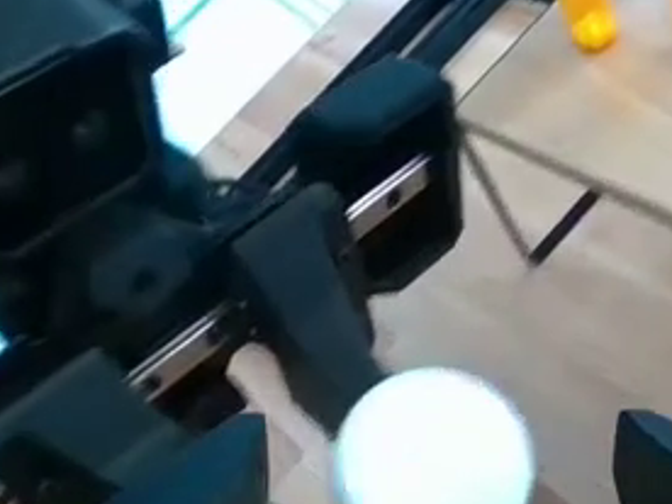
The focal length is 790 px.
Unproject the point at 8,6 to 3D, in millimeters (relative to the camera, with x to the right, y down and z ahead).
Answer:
(-59, -44, 148)

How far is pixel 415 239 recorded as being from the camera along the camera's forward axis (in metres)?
0.21

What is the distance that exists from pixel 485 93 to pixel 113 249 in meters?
0.30

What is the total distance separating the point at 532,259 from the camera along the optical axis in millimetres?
533

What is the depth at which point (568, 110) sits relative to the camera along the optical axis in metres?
0.39

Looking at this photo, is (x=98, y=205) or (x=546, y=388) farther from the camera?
(x=546, y=388)

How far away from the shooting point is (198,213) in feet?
0.60

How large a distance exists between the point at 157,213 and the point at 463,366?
36.6 cm

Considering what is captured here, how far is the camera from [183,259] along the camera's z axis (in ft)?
0.56

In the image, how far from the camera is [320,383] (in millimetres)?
165

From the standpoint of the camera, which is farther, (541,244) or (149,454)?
(541,244)

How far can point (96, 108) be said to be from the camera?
157 millimetres

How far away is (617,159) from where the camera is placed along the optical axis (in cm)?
35.9

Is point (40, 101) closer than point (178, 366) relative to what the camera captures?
Yes

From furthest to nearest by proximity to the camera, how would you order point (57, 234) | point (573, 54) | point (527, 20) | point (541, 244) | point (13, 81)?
point (527, 20) → point (541, 244) → point (573, 54) → point (57, 234) → point (13, 81)

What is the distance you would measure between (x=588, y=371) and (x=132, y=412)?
1.212ft

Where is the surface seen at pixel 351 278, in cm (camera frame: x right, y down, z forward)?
(0.4, 0.6, 17.8)

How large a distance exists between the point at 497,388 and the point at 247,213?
34.9 centimetres

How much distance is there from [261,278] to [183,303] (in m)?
0.02

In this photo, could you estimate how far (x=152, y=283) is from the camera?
0.562 ft

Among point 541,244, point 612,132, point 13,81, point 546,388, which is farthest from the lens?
point 541,244

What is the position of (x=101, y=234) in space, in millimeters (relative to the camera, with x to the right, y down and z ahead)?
(-49, -3, 171)

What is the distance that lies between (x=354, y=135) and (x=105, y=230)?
61mm
